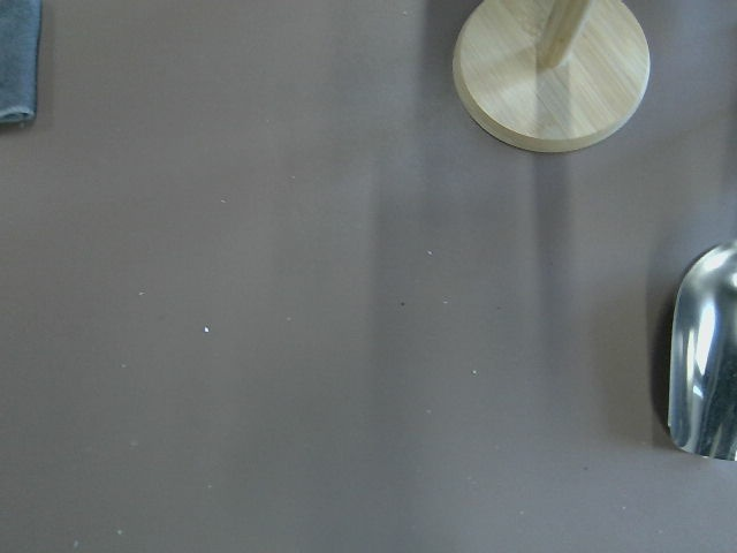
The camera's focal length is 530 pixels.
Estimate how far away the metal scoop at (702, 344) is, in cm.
34.6
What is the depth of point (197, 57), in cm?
45.1
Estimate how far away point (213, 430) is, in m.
0.385
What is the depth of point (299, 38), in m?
0.447
